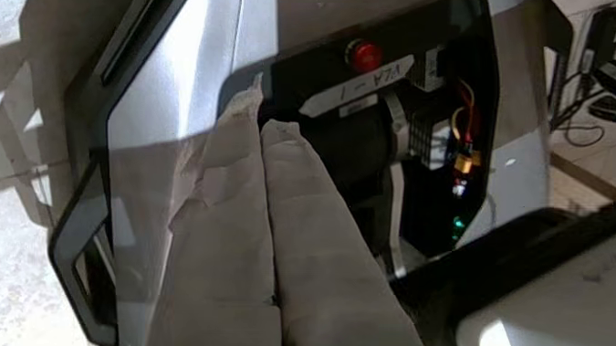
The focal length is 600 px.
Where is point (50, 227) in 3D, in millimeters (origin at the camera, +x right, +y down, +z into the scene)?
(-333, 71, 724)

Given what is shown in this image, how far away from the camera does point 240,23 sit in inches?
16.61

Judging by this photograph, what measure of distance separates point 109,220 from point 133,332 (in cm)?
12.5

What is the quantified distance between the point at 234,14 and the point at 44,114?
340mm

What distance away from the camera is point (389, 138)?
62.7 centimetres

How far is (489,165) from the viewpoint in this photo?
26.98 inches

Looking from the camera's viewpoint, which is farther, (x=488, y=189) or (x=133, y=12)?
(x=488, y=189)

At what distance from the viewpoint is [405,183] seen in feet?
2.475

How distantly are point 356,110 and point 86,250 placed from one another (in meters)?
0.282

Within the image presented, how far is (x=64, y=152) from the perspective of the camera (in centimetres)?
68.0

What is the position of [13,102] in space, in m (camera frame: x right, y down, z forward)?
(-0.328, -0.079, 0.614)

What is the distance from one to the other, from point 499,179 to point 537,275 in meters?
0.354

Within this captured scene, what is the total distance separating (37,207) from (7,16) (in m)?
0.248

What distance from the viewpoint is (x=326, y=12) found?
1.501ft

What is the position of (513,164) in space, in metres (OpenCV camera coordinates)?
(0.221, -0.010, 0.703)

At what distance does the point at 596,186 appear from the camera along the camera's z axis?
3.943 ft

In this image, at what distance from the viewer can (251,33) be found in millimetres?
431

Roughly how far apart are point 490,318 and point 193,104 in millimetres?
244

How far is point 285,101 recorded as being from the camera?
1.582 feet
